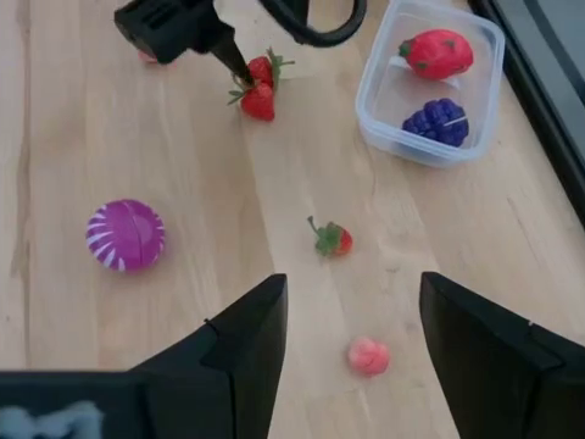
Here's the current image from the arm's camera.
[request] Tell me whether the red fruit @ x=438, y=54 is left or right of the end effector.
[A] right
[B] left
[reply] [A] right
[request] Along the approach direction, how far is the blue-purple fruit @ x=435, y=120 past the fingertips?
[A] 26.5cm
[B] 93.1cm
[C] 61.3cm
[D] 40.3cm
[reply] [A] 26.5cm
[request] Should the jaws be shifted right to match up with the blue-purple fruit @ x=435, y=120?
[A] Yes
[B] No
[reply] [A] Yes
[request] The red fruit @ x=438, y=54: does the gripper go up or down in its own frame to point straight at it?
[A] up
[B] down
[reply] [A] up
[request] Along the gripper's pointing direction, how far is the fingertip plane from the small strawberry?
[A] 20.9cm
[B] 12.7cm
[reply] [A] 20.9cm
